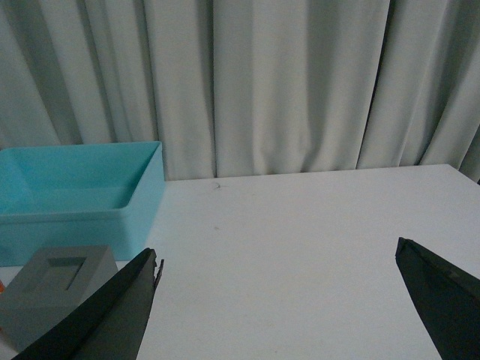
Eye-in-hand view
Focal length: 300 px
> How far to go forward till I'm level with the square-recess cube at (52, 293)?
I'd say 5.4 inches.
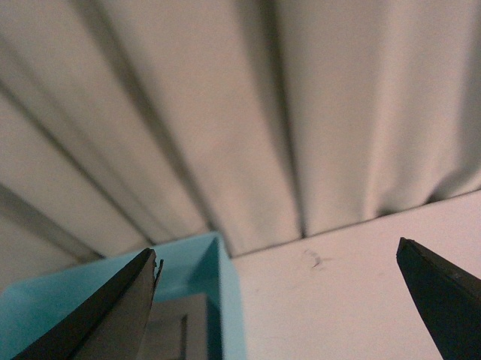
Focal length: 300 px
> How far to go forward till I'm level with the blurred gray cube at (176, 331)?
I'd say 4.9 inches.
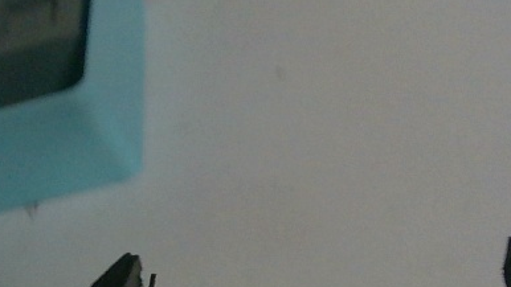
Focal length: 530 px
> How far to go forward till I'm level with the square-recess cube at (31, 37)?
I'd say 11.7 inches.
